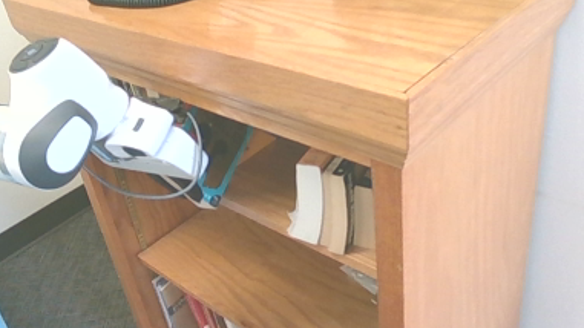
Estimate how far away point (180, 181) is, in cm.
87.3
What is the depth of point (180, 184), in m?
0.882
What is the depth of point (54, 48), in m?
0.686
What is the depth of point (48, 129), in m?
0.671
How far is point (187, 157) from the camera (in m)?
0.781
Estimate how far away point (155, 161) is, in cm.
81.4
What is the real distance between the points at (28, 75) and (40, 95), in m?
0.026
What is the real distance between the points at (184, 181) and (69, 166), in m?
0.221
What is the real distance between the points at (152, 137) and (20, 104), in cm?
16.0
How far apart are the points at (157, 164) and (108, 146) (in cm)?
7.9
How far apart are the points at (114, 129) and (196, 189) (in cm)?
20.1
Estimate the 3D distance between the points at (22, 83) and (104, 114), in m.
0.105
